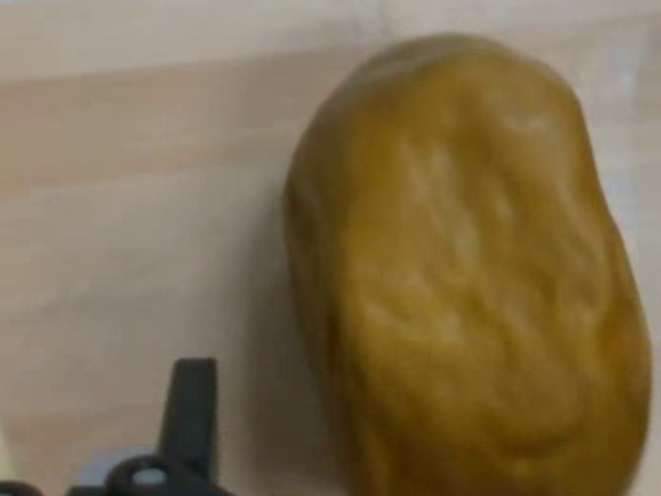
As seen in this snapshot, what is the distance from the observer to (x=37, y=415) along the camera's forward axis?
24.9 cm

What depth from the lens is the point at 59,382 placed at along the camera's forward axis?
0.822 ft

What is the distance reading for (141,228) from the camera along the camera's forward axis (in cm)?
26.2

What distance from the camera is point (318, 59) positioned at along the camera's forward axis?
0.910 feet

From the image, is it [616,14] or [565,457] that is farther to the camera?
[616,14]

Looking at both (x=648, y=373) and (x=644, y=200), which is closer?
(x=648, y=373)

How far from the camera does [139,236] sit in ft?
0.856

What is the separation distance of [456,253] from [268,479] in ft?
0.231

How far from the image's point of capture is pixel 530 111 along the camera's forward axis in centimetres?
22.2

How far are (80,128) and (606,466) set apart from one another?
0.456ft

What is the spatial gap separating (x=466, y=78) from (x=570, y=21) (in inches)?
2.81

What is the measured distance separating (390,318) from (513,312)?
0.87 inches

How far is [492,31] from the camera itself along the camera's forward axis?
282 millimetres

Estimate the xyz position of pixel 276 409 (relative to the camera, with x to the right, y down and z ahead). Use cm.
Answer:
(-1.2, 3.5, 25.2)

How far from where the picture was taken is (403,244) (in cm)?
21.1

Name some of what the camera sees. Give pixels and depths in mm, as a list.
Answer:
- brownish-yellow oval potato (473,303): 209 mm

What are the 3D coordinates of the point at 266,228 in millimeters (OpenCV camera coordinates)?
(-15, -4, 264)
